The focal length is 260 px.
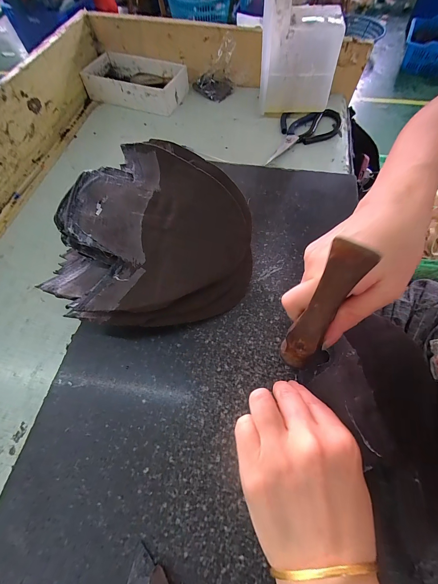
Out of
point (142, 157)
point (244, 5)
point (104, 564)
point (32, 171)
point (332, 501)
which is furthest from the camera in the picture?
point (244, 5)

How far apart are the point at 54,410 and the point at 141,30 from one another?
657mm

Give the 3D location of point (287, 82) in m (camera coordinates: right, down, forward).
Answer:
(0.119, -0.362, 0.450)

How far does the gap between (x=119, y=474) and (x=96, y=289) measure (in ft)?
0.519

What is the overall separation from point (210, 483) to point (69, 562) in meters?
0.113

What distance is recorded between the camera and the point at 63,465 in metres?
0.220

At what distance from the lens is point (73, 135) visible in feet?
1.597

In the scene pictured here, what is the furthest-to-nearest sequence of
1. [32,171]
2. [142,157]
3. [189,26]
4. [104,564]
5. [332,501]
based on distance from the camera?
[189,26] → [32,171] → [142,157] → [104,564] → [332,501]

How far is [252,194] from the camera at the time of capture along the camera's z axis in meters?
0.364

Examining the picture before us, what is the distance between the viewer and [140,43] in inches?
20.60

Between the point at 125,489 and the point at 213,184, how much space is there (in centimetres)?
29.7

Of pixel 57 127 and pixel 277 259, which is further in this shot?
pixel 57 127

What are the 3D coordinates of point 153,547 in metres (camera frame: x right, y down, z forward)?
(-0.049, 0.190, 0.194)

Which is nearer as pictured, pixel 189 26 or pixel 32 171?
pixel 32 171

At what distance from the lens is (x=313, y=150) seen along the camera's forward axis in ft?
1.478

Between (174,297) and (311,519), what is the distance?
0.609 ft

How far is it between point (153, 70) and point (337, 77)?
0.363 meters

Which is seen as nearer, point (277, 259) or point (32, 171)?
point (277, 259)

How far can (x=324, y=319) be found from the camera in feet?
0.551

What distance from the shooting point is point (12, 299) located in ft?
1.078

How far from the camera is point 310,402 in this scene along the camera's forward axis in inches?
7.75

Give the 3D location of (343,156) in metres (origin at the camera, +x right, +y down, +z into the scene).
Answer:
(0.213, -0.230, 0.444)

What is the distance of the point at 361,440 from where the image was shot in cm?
21.6
